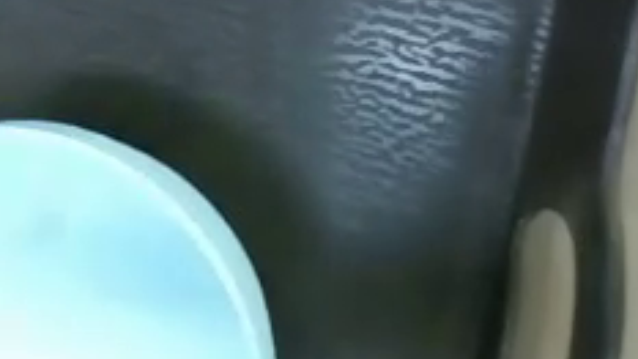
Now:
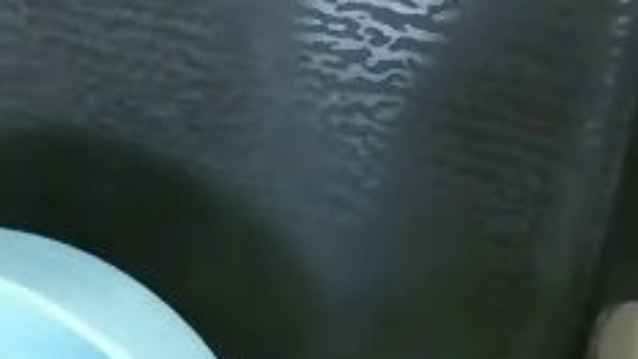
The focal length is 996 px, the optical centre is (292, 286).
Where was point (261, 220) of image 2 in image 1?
[273, 147]
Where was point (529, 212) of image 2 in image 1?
[467, 143]
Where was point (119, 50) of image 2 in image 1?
[176, 19]
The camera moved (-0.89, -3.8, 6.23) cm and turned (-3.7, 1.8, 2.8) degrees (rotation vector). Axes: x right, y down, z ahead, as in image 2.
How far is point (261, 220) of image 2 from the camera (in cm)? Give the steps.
Same point in image 1: (273, 147)
Lens distortion: small
Without the rotation = (273, 147) rotated by (3.7, -1.8, -2.8) degrees = (233, 82)
Shift in y = 82 - 220 = -138 px
Pixels from centre = 82 - 286 = -204 px
Depth = (focal length * move down - pixels from centre * move ahead) / shift = (996 * (-3.8) - (-204) * 6.23) / (-138) = (-3784.8 - (-1270.92)) / (-138) = -2513.88 / (-138) = 18.2 cm
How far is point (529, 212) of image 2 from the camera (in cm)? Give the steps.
Same point in image 1: (467, 143)
Lens distortion: small
Without the rotation = (467, 143) rotated by (3.7, -1.8, -2.8) degrees = (428, 70)
Shift in y = 70 - 212 = -142 px
Pixels from centre = 70 - 286 = -216 px
Depth = (focal length * move down - pixels from centre * move ahead) / shift = (996 * (-3.8) - (-216) * 6.23) / (-142) = (-3784.8 - (-1345.68)) / (-142) = -2439.12 / (-142) = 17.2 cm
